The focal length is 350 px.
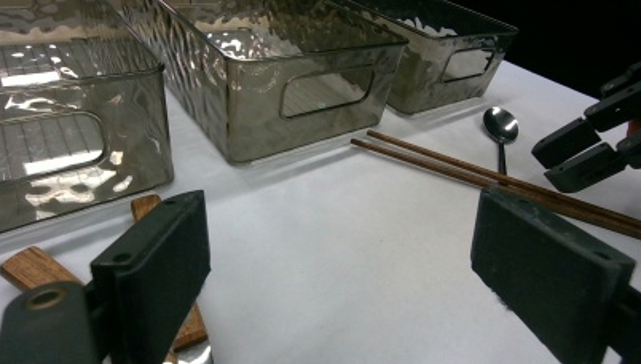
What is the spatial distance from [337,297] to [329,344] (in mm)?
25

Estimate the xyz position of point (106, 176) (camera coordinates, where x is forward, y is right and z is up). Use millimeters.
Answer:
(183, -116, 3)

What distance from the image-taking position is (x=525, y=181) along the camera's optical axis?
289mm

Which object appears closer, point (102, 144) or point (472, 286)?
point (102, 144)

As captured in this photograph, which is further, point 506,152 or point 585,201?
point 506,152

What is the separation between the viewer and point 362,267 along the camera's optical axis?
0.194 metres

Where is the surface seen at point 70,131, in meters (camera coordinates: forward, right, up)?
(0.176, -0.130, 0.026)

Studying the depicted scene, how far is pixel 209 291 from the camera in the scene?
16.7cm

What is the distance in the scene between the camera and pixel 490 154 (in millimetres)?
314

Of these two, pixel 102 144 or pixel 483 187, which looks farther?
pixel 483 187

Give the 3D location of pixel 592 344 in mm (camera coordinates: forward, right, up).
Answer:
(66, 51, -31)

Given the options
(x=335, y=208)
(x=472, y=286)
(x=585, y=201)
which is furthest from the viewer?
(x=585, y=201)

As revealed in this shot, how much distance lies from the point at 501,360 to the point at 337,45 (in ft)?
0.949

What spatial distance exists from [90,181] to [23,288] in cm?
5.8

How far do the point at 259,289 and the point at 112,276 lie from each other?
118 millimetres

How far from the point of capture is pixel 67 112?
153 millimetres

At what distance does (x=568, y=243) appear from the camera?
69 mm

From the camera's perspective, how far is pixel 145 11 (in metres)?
0.290

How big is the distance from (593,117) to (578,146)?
0.073ft

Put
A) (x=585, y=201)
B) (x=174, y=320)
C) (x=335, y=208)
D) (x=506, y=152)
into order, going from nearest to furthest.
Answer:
(x=174, y=320), (x=335, y=208), (x=585, y=201), (x=506, y=152)

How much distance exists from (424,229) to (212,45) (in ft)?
0.569

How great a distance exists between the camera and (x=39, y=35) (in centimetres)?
32.9

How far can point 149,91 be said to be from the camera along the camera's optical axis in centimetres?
17.1
